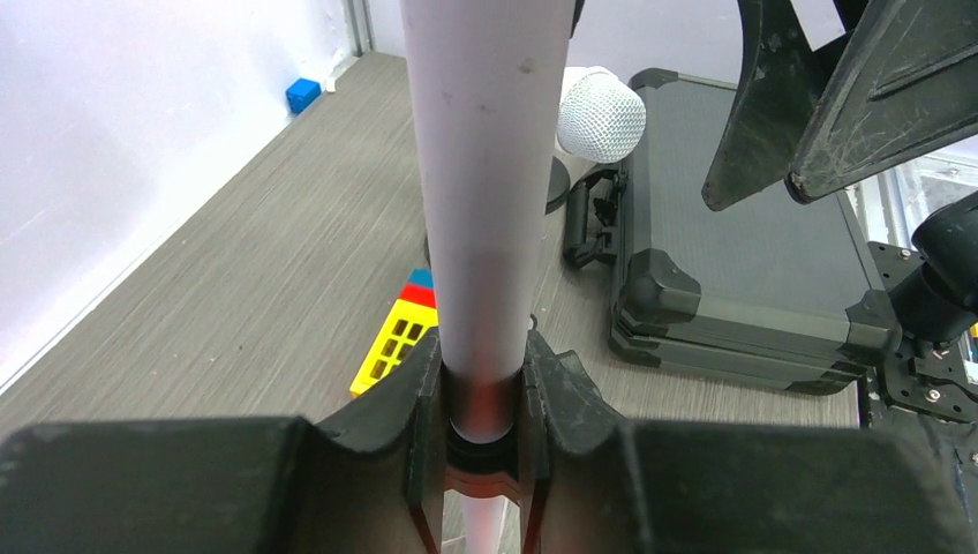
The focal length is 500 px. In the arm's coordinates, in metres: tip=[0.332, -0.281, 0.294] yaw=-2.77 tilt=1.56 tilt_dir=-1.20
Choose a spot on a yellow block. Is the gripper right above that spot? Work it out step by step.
Yellow block: at (412, 317)
Going straight down, the gripper lands at: (492, 544)
Error right in the image ≈ -0.070 m
Error up in the image ≈ 0.175 m
Image right, in the arm's axes = (cos(yaw), sin(yaw)) = (cos(-2.77), sin(-2.77)) = (-0.932, -0.363)
Image up, in the arm's axes = (-sin(yaw), cos(yaw)) = (0.363, -0.932)
Move = error right × image right + error up × image up = -0.070 × (-0.932, -0.363) + 0.175 × (0.363, -0.932) = (0.129, -0.138) m
Target = tip + move = (0.332, -0.281) + (0.129, -0.138) = (0.461, -0.419) m
Distance to move = √(0.129² + (-0.138)²) = 0.189 m
Lined up (within 0.02 m)? 0.189 ≥ 0.02, so no
